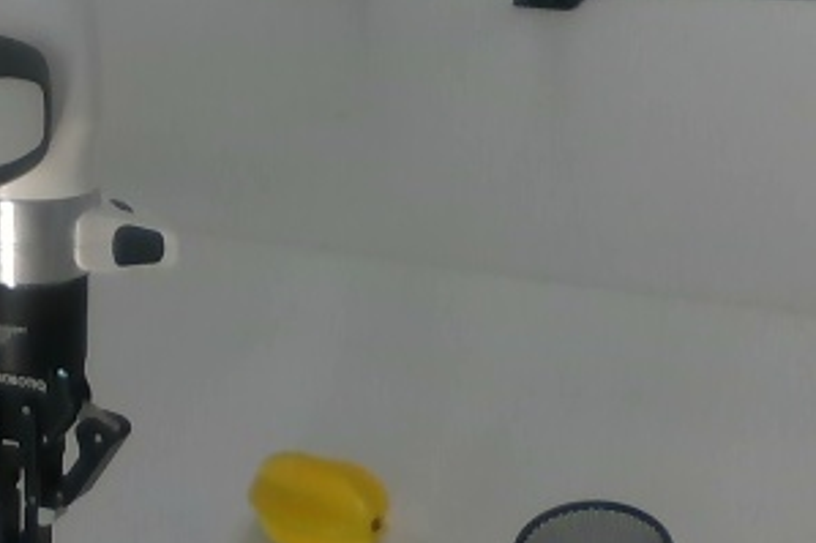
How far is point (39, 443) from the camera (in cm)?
96.2
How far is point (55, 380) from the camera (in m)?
0.950
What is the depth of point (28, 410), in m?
0.952
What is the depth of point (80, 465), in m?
0.958
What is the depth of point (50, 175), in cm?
89.8
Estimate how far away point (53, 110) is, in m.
0.885
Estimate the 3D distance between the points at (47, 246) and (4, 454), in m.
0.146
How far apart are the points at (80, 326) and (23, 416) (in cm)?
6.2
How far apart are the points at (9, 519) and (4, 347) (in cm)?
12.9
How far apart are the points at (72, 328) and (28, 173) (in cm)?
10.0
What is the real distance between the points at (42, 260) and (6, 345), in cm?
5.4
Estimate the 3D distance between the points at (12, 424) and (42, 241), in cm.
12.5
